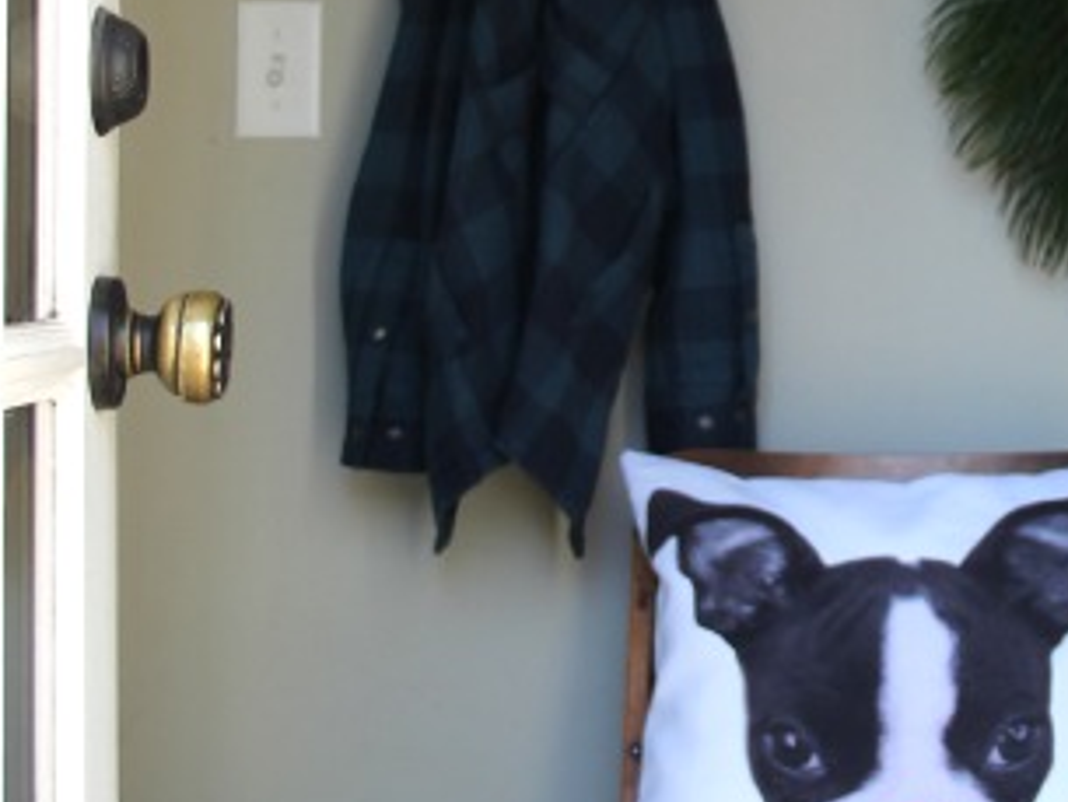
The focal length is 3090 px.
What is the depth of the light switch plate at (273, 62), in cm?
293.9
